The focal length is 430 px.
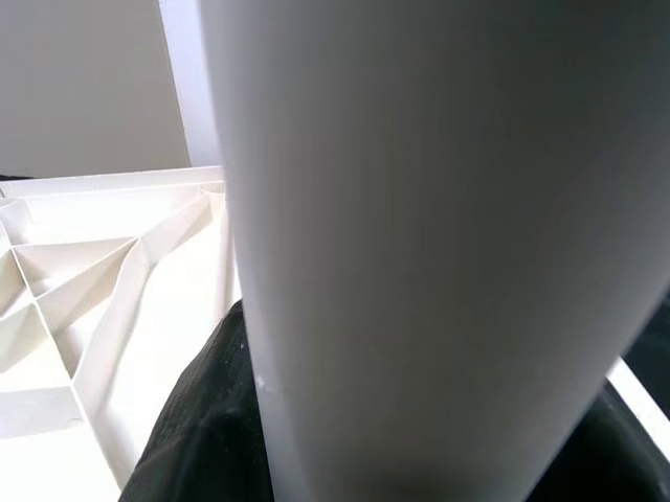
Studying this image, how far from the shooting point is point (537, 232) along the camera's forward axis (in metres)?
0.047

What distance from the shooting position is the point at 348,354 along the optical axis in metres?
0.057

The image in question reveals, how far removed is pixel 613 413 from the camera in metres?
0.062

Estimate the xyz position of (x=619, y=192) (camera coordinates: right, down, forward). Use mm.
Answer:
(31, -6, 46)

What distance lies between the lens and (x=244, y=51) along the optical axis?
48 millimetres

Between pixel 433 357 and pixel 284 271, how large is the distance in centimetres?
2.3

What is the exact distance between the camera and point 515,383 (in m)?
0.057

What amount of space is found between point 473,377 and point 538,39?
1.61 inches

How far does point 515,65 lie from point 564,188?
14 mm

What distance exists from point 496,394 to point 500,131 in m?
0.036

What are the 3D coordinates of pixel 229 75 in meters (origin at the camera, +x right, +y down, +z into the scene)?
(-0.013, -0.021, 0.052)

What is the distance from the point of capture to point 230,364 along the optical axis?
0.064m

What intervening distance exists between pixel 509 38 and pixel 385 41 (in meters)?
0.012

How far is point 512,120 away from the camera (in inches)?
1.66

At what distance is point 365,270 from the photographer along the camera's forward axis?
0.051m

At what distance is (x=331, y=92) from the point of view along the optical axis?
0.045 metres

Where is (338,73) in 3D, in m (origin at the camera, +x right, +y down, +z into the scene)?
(0.000, -0.018, 0.044)

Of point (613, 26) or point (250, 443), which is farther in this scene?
point (250, 443)
